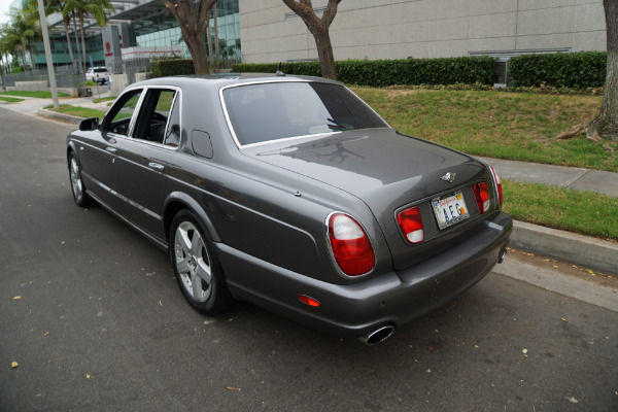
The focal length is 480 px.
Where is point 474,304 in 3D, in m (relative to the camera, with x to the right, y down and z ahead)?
(1.23, 0.73, 3.59)

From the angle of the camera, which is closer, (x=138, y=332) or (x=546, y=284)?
(x=138, y=332)

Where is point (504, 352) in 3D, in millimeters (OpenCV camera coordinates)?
(1209, 910, 2994)

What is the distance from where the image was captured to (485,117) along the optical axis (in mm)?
9875

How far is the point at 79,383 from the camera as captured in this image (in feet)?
9.06

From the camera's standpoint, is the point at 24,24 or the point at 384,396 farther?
the point at 24,24

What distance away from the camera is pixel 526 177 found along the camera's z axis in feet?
21.7

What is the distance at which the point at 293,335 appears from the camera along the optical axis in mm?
3230

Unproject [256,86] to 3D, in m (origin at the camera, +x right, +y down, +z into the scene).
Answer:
(-0.40, -0.93, 3.75)

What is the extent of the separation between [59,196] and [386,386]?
19.4 feet

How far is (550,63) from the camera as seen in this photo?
12016mm

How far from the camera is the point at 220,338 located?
321 cm

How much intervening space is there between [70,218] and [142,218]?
86.7 inches

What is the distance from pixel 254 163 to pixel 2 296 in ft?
8.13

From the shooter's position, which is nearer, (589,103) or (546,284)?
(546,284)

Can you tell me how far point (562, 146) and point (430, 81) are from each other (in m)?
7.23

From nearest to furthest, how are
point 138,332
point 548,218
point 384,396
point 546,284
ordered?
point 384,396 → point 138,332 → point 546,284 → point 548,218

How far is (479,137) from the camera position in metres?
9.07

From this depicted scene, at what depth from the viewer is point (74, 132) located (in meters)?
5.97

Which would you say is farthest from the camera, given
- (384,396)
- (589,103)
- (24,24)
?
(24,24)

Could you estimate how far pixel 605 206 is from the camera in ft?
16.3

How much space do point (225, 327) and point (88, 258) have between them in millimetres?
2010

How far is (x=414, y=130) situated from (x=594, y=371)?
783cm
